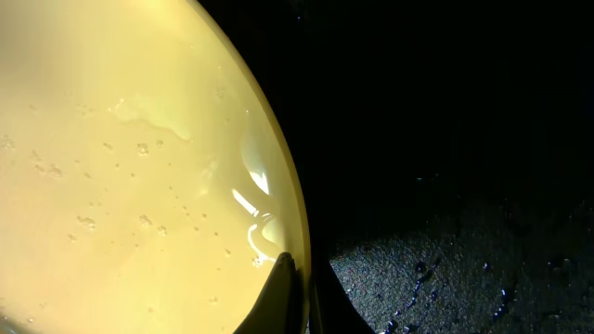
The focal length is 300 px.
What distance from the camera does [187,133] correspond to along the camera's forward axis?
0.315ft

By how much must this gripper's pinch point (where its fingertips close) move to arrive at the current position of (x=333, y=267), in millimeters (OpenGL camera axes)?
(14, 0, -9)

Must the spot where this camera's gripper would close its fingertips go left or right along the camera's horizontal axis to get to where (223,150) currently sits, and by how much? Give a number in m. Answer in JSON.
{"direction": "left", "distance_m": 0.022}

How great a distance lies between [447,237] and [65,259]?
0.461ft

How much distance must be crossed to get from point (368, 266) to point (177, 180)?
0.231 feet

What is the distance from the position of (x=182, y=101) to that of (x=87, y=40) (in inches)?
1.35

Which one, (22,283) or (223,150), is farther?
(22,283)

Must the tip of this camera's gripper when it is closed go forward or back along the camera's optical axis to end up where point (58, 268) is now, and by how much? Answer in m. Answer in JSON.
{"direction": "forward", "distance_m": 0.025}

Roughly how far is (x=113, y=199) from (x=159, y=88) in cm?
4.6

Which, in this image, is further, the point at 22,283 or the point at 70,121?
the point at 22,283

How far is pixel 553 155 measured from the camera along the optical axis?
78mm

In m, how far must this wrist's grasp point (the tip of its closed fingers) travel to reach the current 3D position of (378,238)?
0.03

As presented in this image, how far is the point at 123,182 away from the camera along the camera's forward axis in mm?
105

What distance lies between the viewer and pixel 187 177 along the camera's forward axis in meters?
0.10

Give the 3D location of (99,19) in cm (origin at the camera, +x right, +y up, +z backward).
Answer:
(-5.8, 4.4, -8.9)

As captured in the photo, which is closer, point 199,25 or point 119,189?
point 199,25

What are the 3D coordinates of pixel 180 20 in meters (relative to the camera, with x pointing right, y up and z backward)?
(-0.033, 0.042, -0.086)

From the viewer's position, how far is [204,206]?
0.10 m

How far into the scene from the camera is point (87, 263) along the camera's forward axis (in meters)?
0.12

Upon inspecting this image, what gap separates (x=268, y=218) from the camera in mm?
99

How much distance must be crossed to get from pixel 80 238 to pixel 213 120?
74 millimetres

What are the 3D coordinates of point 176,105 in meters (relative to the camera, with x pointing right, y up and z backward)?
(-0.037, 0.019, -0.094)

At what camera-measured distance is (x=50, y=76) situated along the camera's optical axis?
0.10 meters

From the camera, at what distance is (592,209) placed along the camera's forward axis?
80mm

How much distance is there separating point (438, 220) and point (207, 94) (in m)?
0.08
